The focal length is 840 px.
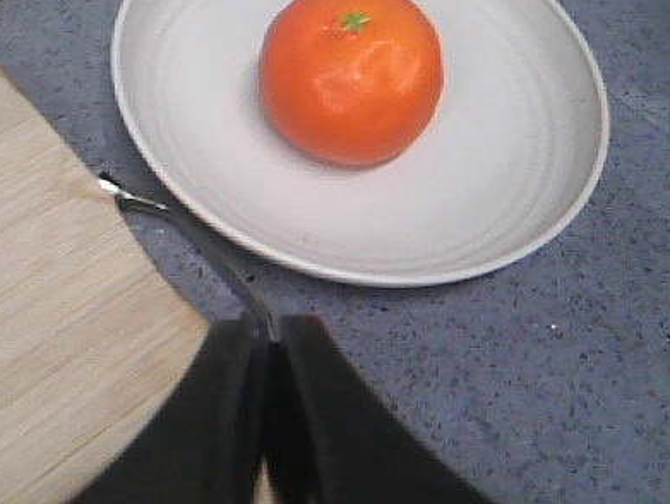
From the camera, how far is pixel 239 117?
34.2cm

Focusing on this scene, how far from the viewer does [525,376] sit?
30.8cm

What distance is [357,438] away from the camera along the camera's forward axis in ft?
0.288

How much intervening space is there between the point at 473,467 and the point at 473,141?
0.137 meters

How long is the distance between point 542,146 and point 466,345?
0.097 m

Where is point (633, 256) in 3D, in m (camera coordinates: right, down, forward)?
(0.116, 0.001, 0.344)

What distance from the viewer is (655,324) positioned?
329 mm

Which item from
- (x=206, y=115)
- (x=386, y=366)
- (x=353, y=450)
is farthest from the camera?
(x=206, y=115)

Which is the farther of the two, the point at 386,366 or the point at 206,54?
the point at 206,54

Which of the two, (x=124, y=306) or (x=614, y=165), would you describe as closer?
(x=124, y=306)

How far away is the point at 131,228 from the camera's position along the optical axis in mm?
304

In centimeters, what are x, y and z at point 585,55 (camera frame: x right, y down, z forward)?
(10.4, -8.2, 35.7)

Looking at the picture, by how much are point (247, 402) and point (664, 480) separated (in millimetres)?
235

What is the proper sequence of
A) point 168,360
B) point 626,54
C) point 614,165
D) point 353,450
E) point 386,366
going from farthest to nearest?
1. point 626,54
2. point 614,165
3. point 386,366
4. point 168,360
5. point 353,450

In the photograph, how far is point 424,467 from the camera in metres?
0.083

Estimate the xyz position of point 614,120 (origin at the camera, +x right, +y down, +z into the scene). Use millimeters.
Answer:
(123, -58, 380)

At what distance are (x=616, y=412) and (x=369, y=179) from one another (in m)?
0.122

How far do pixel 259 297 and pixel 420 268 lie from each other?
0.059 metres

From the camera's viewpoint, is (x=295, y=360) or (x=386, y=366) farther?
(x=386, y=366)

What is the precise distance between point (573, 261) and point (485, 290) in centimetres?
4.0

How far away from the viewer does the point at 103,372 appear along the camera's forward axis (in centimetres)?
26.0

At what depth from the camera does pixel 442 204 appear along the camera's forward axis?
338 mm

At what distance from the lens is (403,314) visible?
0.312 meters
